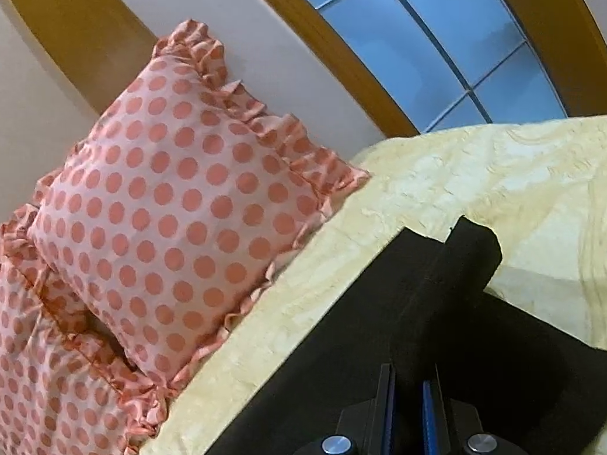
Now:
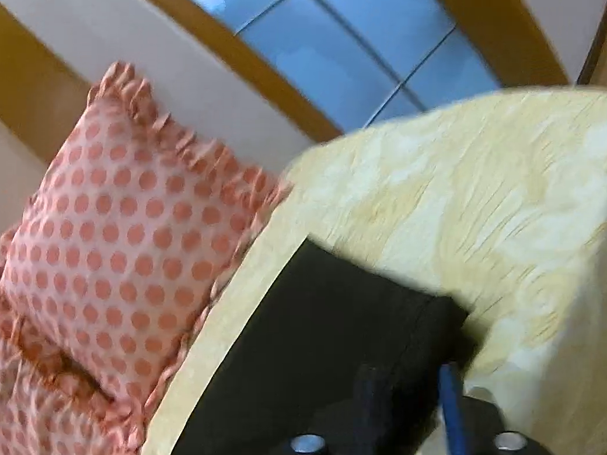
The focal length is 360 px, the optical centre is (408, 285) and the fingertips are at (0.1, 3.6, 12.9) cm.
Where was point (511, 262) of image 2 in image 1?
out of view
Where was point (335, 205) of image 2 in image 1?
[433, 202]
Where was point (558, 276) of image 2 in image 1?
out of view
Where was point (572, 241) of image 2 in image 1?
out of view
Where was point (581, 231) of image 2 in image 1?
out of view
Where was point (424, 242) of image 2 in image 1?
[562, 258]
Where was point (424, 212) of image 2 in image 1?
[556, 225]
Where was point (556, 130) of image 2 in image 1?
out of view
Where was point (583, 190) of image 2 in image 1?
out of view
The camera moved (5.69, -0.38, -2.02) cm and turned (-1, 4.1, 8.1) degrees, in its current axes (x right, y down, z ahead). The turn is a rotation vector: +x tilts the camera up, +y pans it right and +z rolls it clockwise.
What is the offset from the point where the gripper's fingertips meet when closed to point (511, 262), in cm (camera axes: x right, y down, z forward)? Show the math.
In image 1: out of view, so can't triangulate
Estimated depth ≈ 15.7 cm
Right of the camera = (x − centre x) × depth ÷ focal length = (511 − 408) × 15.7 ÷ 360 = 4.5 cm
Down from the camera = (y − centre y) × depth ÷ focal length = (262 − 285) × 15.7 ÷ 360 = -1.0 cm
Offset = (right, down, depth) − fingertips = (4.5, -1.0, 15.7) − (0.1, 3.6, 12.9) = (4.4, -4.6, 2.8) cm
Between the fingers? no
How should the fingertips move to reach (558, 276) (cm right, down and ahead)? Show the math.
In image 1: out of view, so can't triangulate
Estimated depth ≈ 13.8 cm
Right of the camera ≈ 6.2 cm
Down from the camera ≈ -0.4 cm
Offset = (right, down, depth) − fingertips = (6.2, -0.4, 13.8) − (0.1, 3.6, 12.9) = (6.1, -4.0, 0.9) cm
Between the fingers? no
